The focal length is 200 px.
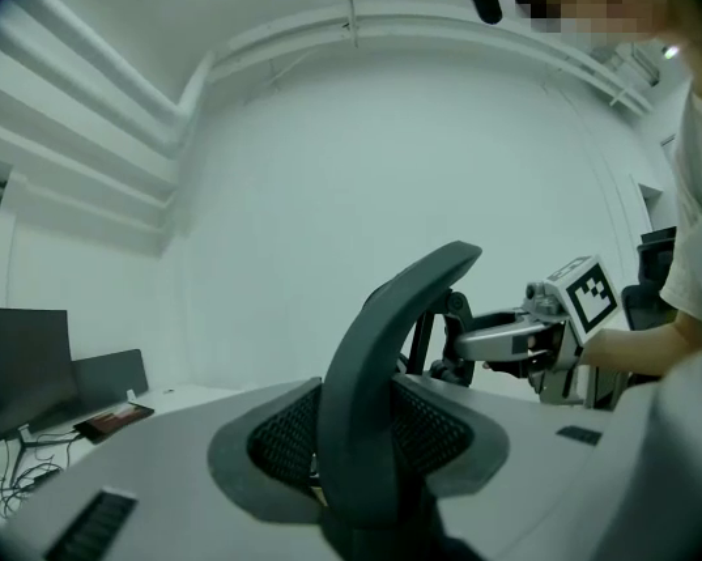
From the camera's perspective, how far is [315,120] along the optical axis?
1.012 m

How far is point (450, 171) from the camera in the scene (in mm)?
912

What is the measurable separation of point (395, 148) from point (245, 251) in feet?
3.306

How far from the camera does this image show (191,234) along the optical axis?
1.056 m

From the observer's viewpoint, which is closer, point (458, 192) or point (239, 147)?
point (458, 192)

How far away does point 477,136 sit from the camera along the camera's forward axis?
89.8cm

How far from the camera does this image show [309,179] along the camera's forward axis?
99.4cm

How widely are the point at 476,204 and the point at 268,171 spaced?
117.3 centimetres

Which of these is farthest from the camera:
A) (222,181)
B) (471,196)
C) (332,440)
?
(222,181)

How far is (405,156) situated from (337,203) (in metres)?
0.459

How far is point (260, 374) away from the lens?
3.162 ft

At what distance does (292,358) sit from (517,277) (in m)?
1.242

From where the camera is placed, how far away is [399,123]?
3.131ft

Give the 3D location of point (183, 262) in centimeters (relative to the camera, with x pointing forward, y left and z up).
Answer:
(105.0, 107.7, 11.5)

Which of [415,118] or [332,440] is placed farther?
[415,118]

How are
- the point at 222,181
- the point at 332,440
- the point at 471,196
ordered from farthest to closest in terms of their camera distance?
the point at 222,181 → the point at 471,196 → the point at 332,440

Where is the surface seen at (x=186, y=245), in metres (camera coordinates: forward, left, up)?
(1.056, 1.067, 0.226)

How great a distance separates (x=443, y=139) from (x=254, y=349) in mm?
1587

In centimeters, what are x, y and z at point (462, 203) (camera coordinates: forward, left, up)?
(90.0, -57.4, 39.9)

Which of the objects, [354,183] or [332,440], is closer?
[332,440]

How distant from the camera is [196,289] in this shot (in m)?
1.034

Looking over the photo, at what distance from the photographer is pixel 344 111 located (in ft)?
3.266

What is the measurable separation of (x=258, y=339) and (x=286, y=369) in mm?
221
